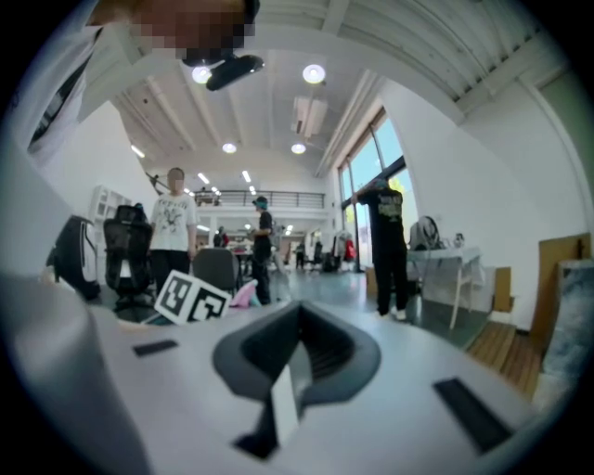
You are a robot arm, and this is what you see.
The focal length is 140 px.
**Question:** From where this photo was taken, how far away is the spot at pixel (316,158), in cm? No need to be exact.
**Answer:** 653 cm.

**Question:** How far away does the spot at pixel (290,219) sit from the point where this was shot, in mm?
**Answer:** 6479 mm.

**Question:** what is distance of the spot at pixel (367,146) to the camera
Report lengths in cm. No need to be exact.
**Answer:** 374 cm.

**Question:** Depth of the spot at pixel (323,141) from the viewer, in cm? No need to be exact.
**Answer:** 525 cm.

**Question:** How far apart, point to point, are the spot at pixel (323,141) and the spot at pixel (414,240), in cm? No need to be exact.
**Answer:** 560 cm.

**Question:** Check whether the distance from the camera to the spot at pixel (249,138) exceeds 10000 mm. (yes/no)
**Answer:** No.

